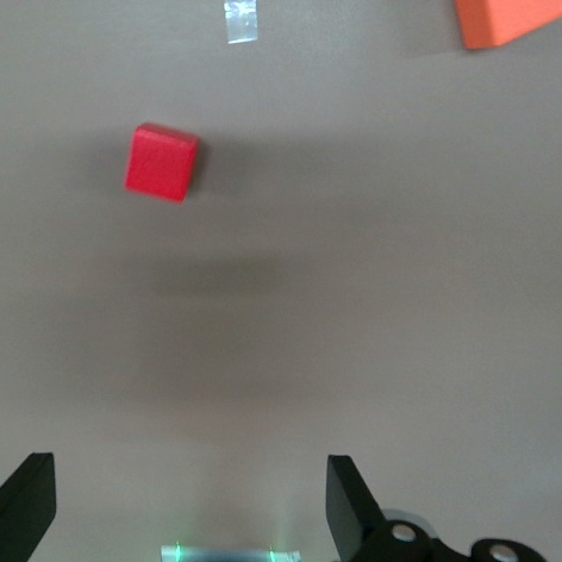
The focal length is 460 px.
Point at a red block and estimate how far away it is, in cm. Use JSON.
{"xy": [163, 151], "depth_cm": 36.8}
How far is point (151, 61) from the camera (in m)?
0.38
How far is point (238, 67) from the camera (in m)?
0.38
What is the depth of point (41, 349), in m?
0.51
